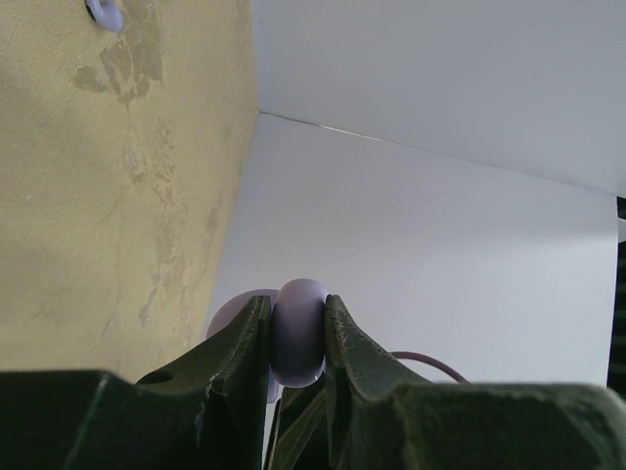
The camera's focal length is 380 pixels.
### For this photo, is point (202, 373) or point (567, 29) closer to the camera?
Point (202, 373).

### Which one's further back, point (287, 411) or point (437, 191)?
Point (437, 191).

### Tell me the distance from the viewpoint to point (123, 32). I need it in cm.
~23.9 centimetres.

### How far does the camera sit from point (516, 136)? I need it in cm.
~80.9 centimetres.

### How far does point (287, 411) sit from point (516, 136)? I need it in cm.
~81.3 centimetres.

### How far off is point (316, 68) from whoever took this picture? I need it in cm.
~71.0 centimetres.

